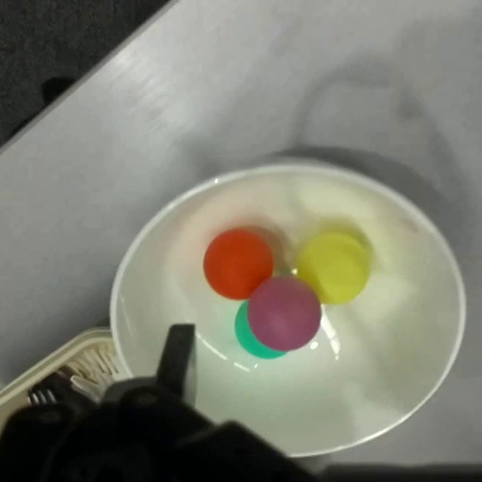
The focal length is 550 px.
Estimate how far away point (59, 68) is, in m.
1.058
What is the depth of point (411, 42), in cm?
28.2
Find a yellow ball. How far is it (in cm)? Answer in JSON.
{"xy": [334, 252], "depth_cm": 30.4}
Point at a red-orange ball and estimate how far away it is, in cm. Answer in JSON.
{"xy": [237, 261], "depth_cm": 30.7}
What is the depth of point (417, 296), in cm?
29.9
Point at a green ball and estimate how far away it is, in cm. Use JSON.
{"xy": [257, 350], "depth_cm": 33.3}
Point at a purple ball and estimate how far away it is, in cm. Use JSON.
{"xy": [284, 302], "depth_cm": 29.4}
